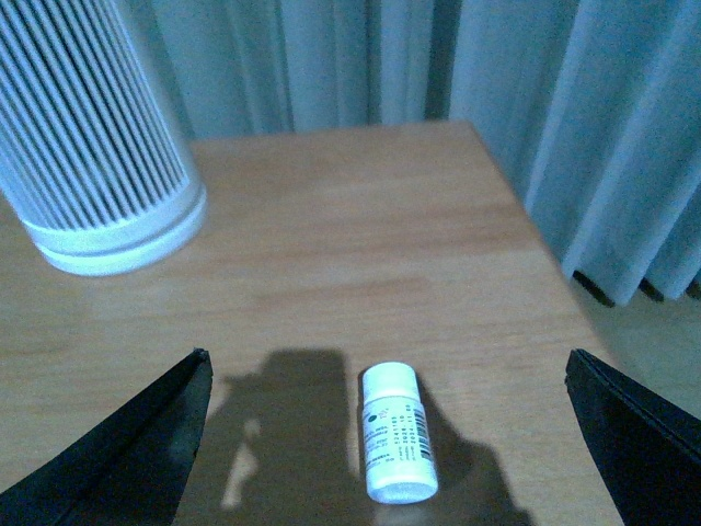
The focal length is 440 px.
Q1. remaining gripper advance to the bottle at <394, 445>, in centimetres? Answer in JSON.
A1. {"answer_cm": 4.1}

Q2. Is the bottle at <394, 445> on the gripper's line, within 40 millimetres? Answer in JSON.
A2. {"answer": false}

